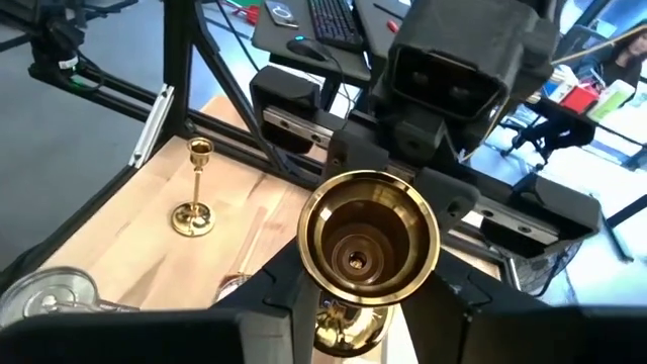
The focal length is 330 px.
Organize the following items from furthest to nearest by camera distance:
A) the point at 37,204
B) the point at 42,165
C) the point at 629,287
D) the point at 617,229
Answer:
the point at 617,229 > the point at 629,287 > the point at 42,165 > the point at 37,204

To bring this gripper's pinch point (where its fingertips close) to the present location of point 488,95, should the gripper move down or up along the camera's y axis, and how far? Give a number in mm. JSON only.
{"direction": "up", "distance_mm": 54}

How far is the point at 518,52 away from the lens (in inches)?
4.93

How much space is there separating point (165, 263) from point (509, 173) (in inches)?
117.30

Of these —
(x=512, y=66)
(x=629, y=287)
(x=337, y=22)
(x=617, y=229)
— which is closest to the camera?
(x=512, y=66)

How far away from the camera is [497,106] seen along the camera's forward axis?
0.138 metres

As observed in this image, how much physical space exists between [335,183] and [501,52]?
0.090m

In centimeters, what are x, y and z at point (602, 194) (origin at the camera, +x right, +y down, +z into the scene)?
(259.4, 12.5, 308.2)

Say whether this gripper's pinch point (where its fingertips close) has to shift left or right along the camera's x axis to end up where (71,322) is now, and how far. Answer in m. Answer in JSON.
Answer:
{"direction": "left", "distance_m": 0.038}

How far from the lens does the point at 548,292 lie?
6.558ft

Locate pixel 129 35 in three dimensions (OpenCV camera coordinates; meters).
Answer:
(-1.451, -1.056, 2.343)

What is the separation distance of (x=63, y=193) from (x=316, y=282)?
1.686 metres

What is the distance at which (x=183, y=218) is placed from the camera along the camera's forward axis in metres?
0.519

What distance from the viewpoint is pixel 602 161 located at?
11.961ft

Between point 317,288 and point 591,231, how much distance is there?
133 mm

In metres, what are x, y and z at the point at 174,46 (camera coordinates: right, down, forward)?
(-0.247, -0.215, 0.515)

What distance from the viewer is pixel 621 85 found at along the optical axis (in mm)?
1821

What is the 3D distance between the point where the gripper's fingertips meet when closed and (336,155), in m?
0.066

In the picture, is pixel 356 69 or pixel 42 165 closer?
pixel 356 69

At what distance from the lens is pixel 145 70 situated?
7.024ft

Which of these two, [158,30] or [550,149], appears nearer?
[158,30]

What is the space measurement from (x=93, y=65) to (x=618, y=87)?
2.439 metres

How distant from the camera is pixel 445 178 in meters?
0.149

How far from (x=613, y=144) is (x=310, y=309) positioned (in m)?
4.706

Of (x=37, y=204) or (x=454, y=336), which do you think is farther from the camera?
(x=37, y=204)

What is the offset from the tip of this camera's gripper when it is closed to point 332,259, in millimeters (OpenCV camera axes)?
(-10, 3, -17)

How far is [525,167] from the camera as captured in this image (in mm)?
3023
